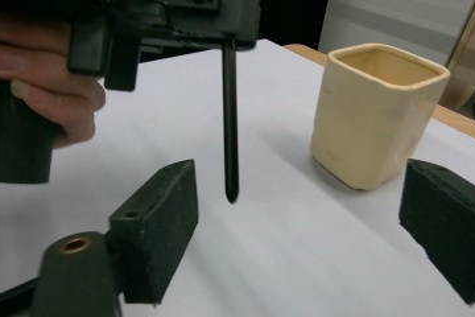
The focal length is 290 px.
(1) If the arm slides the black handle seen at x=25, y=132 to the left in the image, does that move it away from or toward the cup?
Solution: Away from.
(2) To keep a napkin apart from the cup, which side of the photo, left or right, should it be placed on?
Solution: Left.
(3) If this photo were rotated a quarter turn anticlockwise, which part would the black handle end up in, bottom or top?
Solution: Bottom.
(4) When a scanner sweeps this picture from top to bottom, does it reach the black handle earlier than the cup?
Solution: No.
